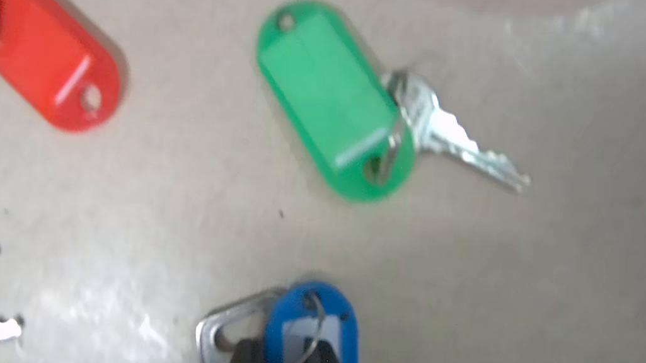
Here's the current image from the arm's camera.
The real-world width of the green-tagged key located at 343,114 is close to 23 mm.
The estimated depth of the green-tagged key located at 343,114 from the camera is 98 mm.
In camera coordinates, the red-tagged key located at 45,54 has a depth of 104 mm.
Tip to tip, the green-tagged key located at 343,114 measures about 49 mm.
